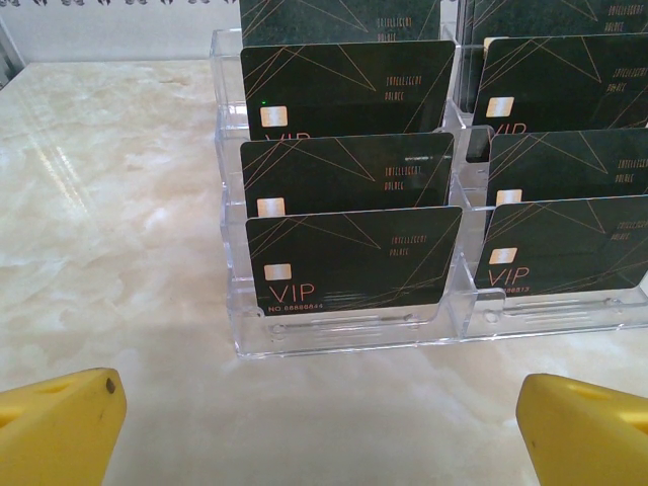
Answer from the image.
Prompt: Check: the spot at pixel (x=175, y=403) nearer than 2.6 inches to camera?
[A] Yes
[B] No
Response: [B] No

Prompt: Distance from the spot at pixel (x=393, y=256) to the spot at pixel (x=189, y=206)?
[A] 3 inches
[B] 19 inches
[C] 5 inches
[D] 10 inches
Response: [C] 5 inches

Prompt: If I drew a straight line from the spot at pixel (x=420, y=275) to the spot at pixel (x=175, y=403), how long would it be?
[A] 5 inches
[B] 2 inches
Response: [A] 5 inches

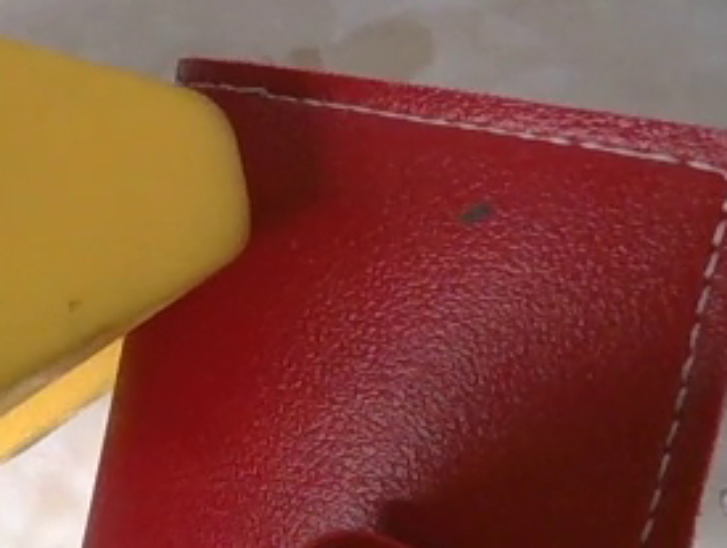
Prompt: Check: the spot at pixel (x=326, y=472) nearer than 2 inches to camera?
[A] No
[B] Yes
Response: [A] No

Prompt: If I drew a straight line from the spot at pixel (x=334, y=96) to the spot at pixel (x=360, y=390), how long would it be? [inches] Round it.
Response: 1 inch.

